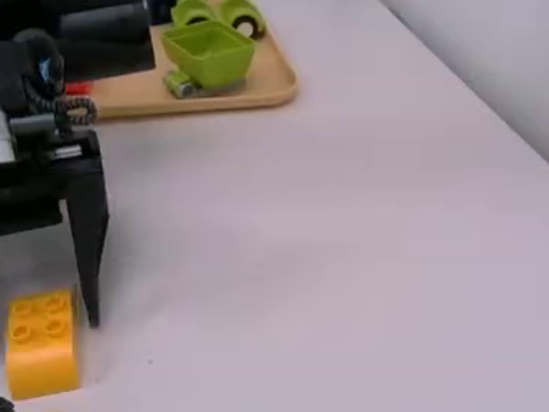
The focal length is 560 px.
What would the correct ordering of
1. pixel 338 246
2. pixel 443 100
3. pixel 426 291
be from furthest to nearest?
pixel 443 100 → pixel 338 246 → pixel 426 291

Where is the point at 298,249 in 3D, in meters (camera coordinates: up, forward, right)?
(-0.029, 0.372, 0.016)

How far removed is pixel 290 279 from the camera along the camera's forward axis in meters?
0.351

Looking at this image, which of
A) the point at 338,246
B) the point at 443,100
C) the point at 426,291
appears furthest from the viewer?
the point at 443,100

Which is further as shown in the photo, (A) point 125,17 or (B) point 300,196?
(B) point 300,196

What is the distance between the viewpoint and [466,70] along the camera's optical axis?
1.994 ft

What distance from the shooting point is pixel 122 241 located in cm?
36.9

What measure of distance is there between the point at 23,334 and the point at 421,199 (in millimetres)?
283

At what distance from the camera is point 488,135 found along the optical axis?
0.499 meters

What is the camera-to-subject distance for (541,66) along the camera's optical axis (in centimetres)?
50.1

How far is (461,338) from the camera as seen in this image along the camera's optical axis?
322 millimetres

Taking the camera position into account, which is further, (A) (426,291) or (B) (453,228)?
(B) (453,228)

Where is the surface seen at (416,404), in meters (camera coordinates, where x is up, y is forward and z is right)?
(-0.103, 0.288, 0.074)

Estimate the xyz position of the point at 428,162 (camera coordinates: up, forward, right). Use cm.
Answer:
(3.5, 45.9, 12.6)

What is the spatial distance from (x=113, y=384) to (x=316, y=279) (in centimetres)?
13.5

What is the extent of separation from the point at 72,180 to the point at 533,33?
0.426 m

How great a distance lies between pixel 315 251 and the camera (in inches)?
14.63

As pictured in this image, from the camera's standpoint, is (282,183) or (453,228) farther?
(282,183)

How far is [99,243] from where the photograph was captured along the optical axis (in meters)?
0.303

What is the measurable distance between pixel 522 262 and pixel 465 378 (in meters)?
0.112

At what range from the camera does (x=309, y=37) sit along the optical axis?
634 mm
